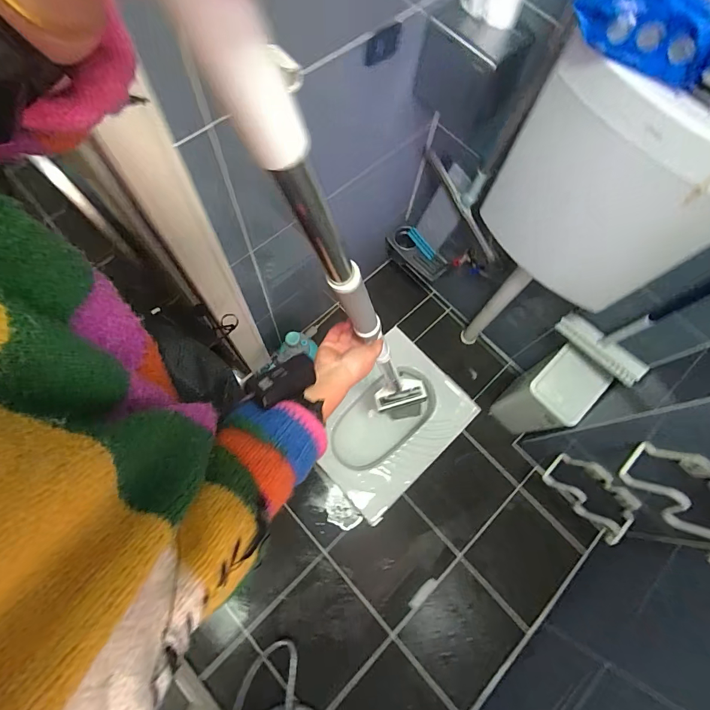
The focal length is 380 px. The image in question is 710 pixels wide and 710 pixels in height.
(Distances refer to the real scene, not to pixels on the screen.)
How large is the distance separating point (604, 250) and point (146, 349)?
86.7 centimetres

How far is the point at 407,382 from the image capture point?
1.04m

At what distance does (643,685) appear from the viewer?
2.597 ft

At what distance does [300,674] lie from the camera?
3.490 ft

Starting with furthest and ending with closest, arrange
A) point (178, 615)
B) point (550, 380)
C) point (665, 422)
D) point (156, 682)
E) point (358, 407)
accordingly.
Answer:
point (358, 407), point (550, 380), point (665, 422), point (178, 615), point (156, 682)

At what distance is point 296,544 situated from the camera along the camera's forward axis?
1163 millimetres

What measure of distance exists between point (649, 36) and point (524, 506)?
4.494ft

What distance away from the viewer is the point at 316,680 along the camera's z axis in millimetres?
1053

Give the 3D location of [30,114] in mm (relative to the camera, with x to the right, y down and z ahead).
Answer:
(-181, -134, 211)

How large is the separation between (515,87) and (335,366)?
71.2 cm

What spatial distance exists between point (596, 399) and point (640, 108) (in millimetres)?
707

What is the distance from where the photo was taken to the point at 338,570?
1159mm

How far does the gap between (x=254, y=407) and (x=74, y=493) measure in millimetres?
187

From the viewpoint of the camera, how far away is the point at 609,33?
510 mm

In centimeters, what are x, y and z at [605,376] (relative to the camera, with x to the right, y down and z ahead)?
(67.7, 5.7, 102.2)

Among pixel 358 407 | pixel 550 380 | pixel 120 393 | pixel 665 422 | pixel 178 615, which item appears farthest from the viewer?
pixel 358 407

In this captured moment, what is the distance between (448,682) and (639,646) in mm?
517

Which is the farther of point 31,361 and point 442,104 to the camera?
point 442,104

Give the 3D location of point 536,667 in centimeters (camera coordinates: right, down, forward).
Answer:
(50.5, 86.7, 105.0)

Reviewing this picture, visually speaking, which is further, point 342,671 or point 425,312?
point 425,312

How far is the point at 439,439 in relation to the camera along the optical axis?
1.32m

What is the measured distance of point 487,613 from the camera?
1123mm

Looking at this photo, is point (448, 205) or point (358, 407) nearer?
point (448, 205)
